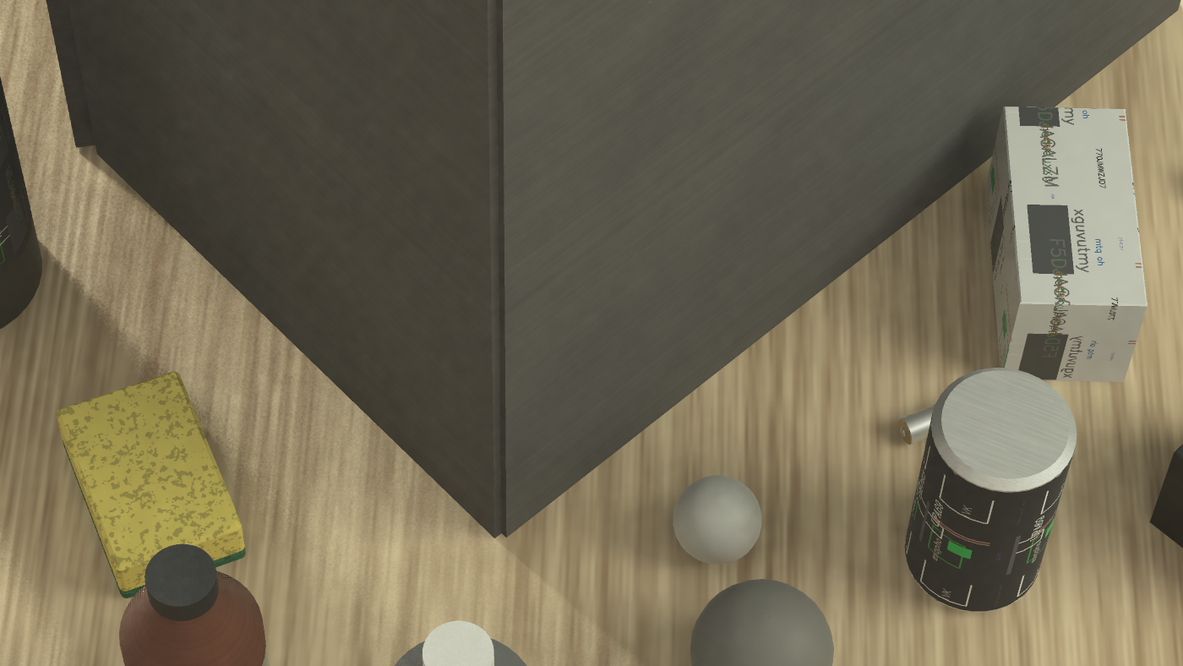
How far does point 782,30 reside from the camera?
131.6 cm

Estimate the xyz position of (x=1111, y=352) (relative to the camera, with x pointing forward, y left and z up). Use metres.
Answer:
(1.498, -0.259, -0.009)

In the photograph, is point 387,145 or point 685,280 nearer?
point 387,145

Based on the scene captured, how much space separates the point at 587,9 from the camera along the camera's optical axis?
3.866 ft

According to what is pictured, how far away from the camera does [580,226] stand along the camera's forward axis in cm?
129.9

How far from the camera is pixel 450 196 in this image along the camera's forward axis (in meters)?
1.260

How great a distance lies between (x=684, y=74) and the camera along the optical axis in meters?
1.276

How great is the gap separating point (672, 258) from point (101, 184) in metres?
0.352

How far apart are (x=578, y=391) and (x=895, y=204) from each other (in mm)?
230

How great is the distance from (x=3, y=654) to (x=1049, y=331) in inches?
20.88

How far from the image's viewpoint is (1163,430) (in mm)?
1506

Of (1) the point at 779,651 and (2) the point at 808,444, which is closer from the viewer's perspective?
(1) the point at 779,651

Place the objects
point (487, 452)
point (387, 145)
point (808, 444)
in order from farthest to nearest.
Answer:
point (808, 444) > point (487, 452) > point (387, 145)

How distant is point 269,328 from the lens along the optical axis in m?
1.529

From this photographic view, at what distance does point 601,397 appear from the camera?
56.52 inches

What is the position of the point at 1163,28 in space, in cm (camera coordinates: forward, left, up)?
(165.0, -31.4, 16.7)

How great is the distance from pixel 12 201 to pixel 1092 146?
1.767 feet
